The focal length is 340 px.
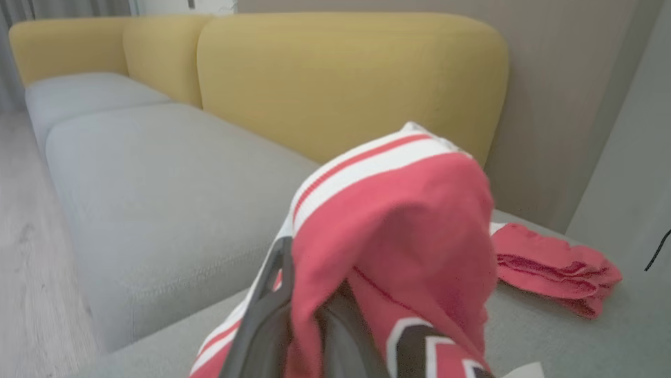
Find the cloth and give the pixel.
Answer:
(405, 233)

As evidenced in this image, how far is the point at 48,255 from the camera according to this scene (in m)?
0.967

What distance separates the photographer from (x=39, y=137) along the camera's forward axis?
4.150ft

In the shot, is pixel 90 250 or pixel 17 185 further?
pixel 17 185

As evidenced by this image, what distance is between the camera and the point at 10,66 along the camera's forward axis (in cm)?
241.5

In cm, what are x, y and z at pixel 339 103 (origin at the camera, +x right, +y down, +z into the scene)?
(0.8, -20.1, 82.2)

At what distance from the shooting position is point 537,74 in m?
0.800

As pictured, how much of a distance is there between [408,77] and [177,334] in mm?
593

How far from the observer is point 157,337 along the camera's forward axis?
0.343 m

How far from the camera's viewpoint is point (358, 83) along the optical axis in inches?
30.16

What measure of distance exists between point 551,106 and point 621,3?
0.687 ft

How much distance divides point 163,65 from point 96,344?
1.401 m

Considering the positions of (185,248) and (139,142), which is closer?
(185,248)

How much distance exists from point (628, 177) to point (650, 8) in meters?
0.410

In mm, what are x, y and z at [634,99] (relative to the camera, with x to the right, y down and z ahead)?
(737, -220, 897)

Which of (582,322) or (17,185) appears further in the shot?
(17,185)

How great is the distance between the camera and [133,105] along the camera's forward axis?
1288 mm

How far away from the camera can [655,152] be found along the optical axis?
891mm
